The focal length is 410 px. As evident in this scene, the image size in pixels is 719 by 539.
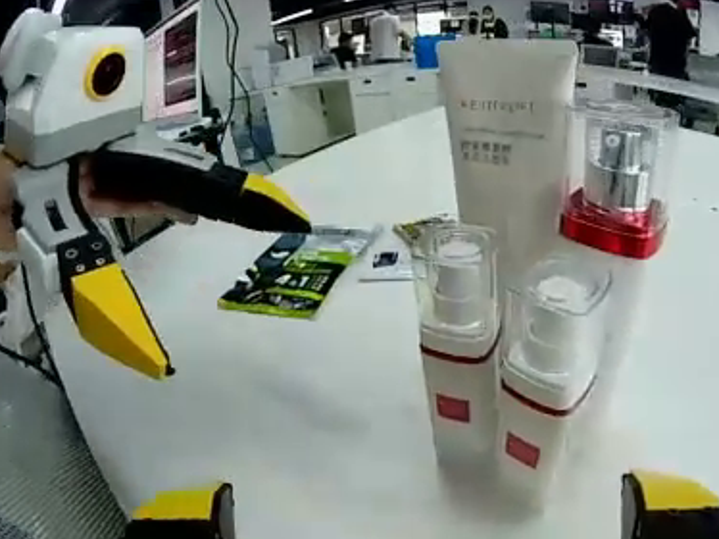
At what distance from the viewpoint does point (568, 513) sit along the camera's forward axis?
0.482 ft

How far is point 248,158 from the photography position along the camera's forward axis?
3.86 meters

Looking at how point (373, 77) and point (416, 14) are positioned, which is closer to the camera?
point (373, 77)

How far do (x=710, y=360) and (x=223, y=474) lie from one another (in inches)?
12.76

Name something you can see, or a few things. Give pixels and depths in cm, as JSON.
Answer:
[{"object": "tall white tube", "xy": [506, 143], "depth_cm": 14.9}]

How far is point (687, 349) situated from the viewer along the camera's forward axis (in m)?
0.21

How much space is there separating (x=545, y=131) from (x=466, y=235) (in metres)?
0.05

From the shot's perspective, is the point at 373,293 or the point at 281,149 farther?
the point at 281,149

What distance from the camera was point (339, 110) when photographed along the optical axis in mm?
3741

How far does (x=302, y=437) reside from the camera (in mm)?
225

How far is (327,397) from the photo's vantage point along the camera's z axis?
249 mm

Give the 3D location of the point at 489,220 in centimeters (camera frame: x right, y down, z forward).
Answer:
(5.6, -2.2, 17.0)

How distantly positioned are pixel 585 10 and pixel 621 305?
556.4 centimetres

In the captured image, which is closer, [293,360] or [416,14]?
[293,360]

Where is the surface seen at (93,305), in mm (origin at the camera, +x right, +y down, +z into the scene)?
(-95, 10, 121)

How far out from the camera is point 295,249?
1.426 ft

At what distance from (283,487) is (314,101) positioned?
152.44 inches

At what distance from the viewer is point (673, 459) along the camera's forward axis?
14.8 centimetres
